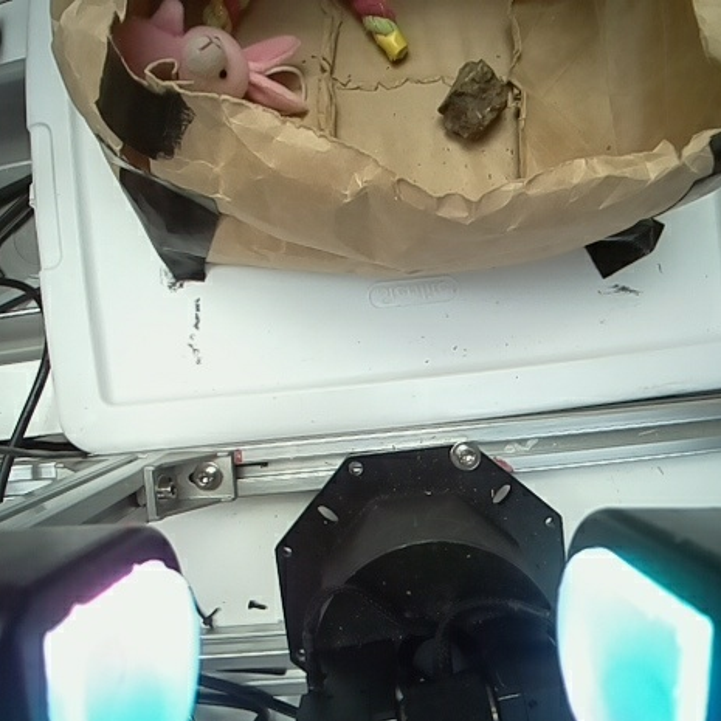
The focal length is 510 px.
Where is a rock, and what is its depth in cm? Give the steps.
Position in the image: (475, 96)
Edges: (455, 137), (493, 70)
Span in the image = sqrt((493 - 455)^2 + (137 - 70)^2) = 77 px
Actual span ≈ 3.7 cm
Depth = focal length * actual span / span in the image = 510 * 3.7 / 77 = 24.5 cm
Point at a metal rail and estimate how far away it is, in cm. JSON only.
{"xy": [541, 450], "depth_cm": 27.3}
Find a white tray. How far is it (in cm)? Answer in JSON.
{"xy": [402, 349], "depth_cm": 27.9}
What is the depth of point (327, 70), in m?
0.273
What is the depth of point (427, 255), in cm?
18.3
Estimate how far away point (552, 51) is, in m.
0.271
